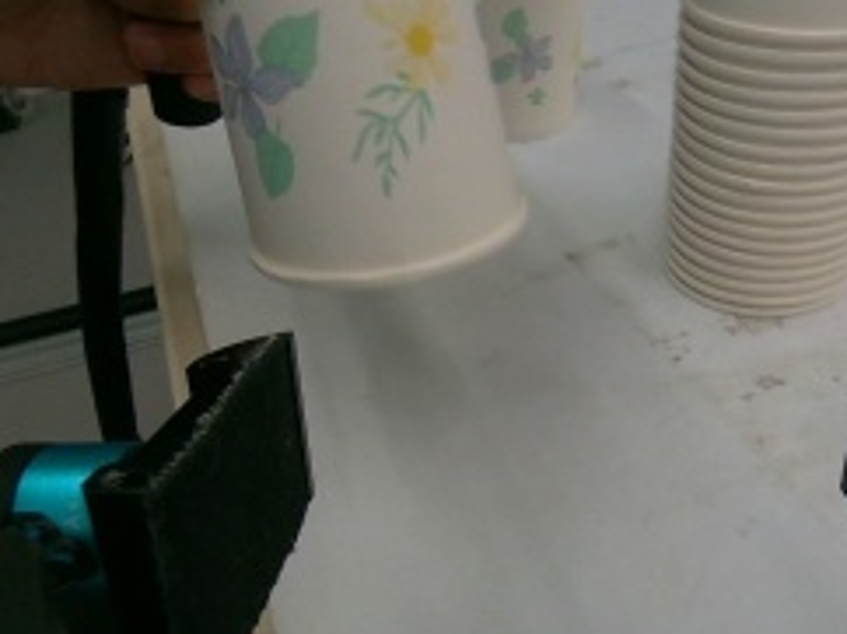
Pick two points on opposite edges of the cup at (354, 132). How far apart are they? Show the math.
Physical span ≈ 5.5 cm
Edge pixels: (235, 157), (496, 104)
Span in pixels = √((496 − 235)² + (157 − 104)²) = 266 px
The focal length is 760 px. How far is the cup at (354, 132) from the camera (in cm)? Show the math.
Depth = focal length × physical span / span in pixels = 760 × 5.5 / 266 = 15.7 cm
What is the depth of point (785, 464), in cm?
21.7
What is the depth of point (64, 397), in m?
1.354
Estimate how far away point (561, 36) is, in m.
0.344
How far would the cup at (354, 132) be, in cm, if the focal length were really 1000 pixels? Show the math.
Depth = focal length × physical span / span in pixels = 1000 × 5.5 / 266 = 20.7 cm
